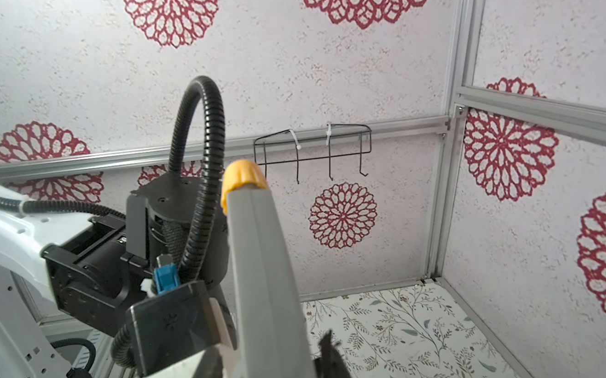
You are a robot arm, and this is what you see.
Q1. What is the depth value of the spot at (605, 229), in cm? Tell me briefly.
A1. About 46.1cm from the camera.

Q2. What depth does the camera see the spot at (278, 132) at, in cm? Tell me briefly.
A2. 65.5cm, roughly.

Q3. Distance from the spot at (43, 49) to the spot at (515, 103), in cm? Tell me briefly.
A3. roughly 82.2cm

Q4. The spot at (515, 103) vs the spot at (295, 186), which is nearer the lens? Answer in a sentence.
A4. I'd say the spot at (515, 103).

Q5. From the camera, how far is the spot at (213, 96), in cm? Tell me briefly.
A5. Maybe 13.6cm.

